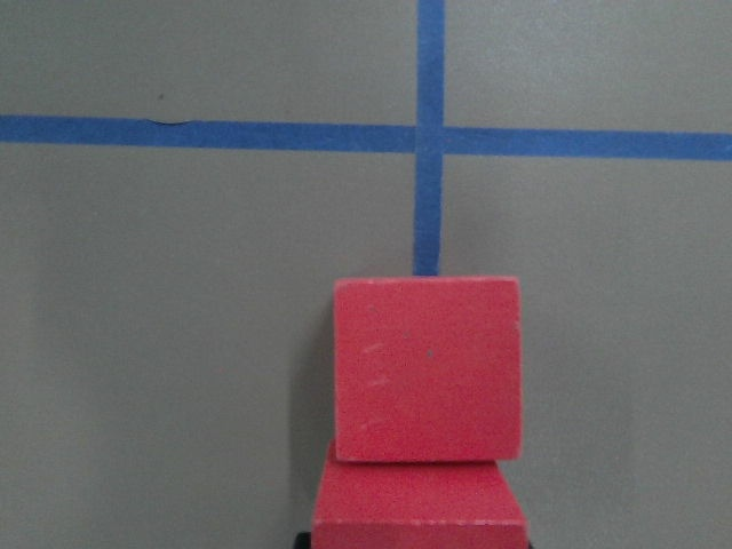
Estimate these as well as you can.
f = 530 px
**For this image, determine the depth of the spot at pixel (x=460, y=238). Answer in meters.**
approx. 0.194 m

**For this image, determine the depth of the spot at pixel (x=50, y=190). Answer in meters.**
approx. 0.196 m

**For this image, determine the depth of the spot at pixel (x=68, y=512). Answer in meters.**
approx. 0.196 m

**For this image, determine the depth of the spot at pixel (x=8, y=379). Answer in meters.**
approx. 0.196 m

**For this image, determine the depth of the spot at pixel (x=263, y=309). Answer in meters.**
approx. 0.195 m

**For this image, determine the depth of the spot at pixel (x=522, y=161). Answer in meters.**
approx. 0.194 m

